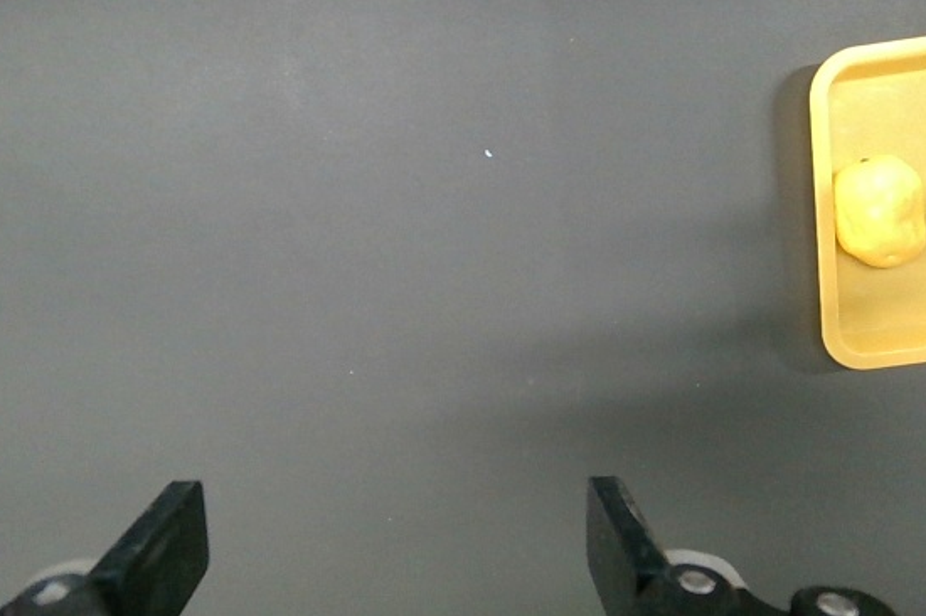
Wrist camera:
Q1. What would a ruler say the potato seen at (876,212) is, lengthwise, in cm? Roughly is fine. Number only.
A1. 9

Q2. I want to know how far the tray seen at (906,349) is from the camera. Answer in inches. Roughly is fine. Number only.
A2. 22

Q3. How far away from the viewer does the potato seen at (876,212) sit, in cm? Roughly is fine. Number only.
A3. 51

